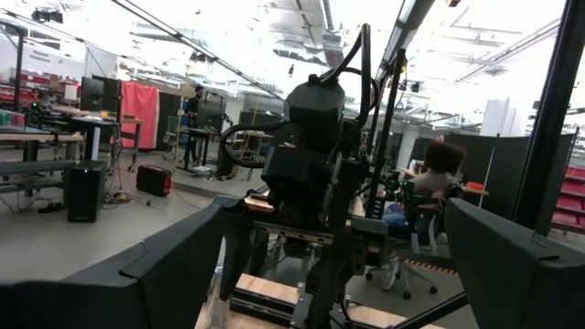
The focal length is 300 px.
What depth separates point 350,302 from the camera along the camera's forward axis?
831mm

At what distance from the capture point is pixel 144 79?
5.422 m

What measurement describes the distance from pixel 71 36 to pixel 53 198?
3007 millimetres

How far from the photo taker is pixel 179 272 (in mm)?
81

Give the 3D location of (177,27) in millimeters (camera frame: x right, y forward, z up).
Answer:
(-2076, 5239, 2479)

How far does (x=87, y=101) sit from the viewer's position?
3.606 m

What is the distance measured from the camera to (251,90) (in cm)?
565.3

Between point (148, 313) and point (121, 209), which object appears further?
point (121, 209)

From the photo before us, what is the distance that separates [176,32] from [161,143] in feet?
6.696

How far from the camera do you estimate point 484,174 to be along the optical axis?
354.9 cm

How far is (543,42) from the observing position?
3.645 m

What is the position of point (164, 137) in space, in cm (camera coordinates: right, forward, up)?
(-244.6, 558.5, 55.6)

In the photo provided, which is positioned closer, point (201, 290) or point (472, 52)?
point (201, 290)

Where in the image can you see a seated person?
[430,186]

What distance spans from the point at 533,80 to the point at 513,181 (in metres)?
1.606

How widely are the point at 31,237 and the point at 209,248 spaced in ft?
10.981

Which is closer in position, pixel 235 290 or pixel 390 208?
pixel 235 290

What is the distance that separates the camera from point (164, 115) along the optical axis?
5563 millimetres
